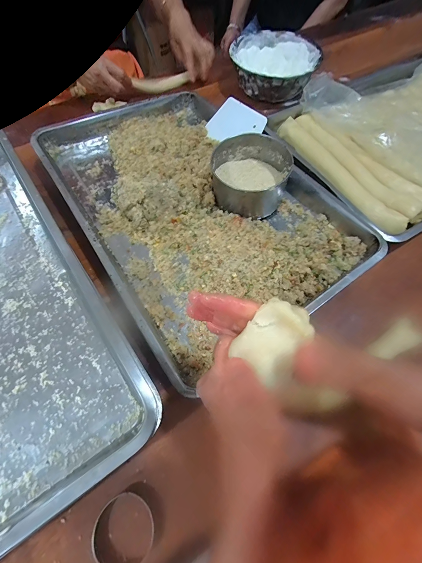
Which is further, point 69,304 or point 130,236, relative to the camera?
point 130,236

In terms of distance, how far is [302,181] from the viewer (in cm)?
48.2

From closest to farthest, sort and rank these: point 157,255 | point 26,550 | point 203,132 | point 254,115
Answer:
point 26,550 → point 157,255 → point 254,115 → point 203,132

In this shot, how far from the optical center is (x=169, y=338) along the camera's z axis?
15.16 inches

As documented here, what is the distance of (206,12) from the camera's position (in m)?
1.15

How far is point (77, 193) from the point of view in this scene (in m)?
0.49

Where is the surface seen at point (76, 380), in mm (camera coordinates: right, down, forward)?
(-162, 119, 312)

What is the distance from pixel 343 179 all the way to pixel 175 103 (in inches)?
17.42

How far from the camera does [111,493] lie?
0.30 metres

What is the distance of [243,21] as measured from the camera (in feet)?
3.52

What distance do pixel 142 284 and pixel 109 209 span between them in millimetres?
170

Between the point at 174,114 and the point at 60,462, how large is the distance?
0.69 meters

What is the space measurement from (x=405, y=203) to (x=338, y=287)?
0.812ft

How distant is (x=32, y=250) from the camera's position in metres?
0.39

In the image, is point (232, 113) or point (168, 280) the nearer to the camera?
point (168, 280)

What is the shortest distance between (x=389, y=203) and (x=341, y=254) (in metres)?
0.16

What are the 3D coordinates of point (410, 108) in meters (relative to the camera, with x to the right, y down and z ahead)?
(0.456, -0.394, 0.590)

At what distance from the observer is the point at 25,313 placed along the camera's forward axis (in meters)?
0.35

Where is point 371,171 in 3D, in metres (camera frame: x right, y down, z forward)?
(0.326, -0.223, 0.524)

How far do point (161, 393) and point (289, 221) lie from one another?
36.5 centimetres

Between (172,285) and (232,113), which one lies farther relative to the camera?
(232,113)

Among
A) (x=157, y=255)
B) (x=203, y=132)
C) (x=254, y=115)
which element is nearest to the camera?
(x=157, y=255)

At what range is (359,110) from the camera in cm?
57.7
